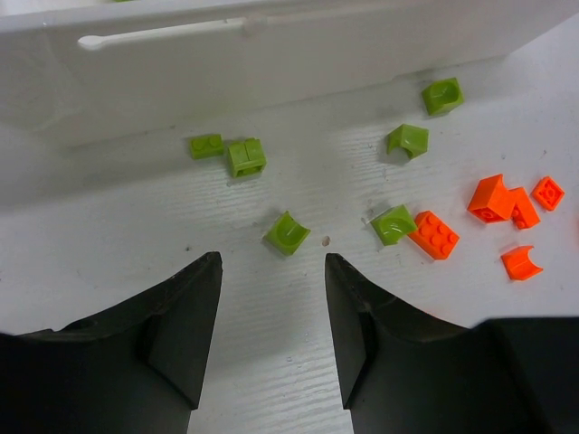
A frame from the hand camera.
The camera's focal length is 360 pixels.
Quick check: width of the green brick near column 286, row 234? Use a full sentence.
A grasp on the green brick near column 286, row 234 requires a jaw opening of about 1.6 cm.
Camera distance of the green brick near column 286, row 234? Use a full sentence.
Along the camera's viewing axis, the green brick near column 286, row 234 is 17.3 cm out.
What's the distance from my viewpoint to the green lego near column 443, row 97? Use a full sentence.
The green lego near column 443, row 97 sits 20.5 cm from the camera.
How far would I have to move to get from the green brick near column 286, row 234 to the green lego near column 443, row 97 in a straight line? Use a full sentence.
Taking depth into account, the green brick near column 286, row 234 and the green lego near column 443, row 97 are 12.5 cm apart.
